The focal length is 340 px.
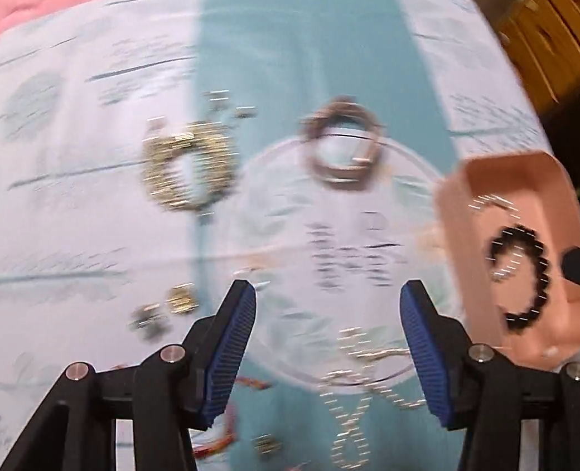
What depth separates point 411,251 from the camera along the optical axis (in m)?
0.252

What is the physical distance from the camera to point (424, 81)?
11.56 inches

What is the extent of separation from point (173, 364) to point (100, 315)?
18.2 centimetres

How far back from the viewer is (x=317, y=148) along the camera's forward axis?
0.266m

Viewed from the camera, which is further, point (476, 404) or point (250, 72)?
point (250, 72)

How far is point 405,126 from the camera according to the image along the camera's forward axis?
0.278 m

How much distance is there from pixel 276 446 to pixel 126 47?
0.370 metres

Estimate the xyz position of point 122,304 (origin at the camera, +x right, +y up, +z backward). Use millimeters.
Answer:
(-122, -52, -225)

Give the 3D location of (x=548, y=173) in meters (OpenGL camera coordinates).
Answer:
(0.239, 0.051, -0.248)

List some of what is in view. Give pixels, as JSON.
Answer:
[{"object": "gold bracelet", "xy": [188, 173]}]

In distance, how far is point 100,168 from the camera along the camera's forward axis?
24.7 cm

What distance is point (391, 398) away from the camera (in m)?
0.224

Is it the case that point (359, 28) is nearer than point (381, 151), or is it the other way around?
point (381, 151)

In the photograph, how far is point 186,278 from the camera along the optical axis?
0.234 meters

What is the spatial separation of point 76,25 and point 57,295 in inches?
11.52

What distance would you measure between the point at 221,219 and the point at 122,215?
0.079 meters

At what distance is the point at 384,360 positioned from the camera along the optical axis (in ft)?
0.757

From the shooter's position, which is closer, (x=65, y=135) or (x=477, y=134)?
(x=65, y=135)
